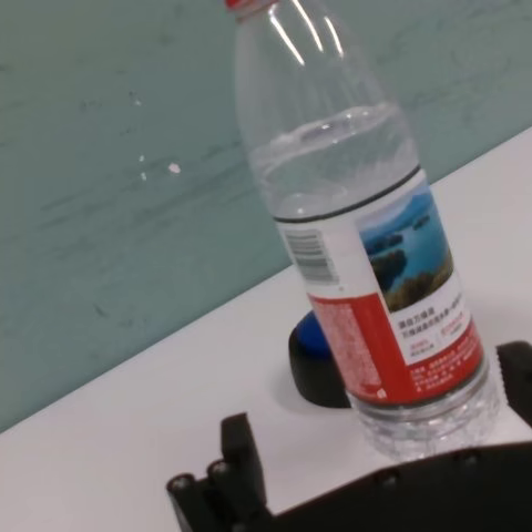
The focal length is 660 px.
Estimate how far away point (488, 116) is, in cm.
66.3
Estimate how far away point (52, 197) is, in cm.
50.5
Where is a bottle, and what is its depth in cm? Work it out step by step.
Position in the image: (334, 160)
Edge pixels: (285, 244), (431, 195)
Span in the image = √((431 - 285)² + (244 - 195)²) = 154 px
Real span ≈ 6.0 cm
Distance from the camera = focal length · real span / span in the image = 660 · 6.0 / 154 = 25.7 cm
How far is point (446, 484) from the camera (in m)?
0.14
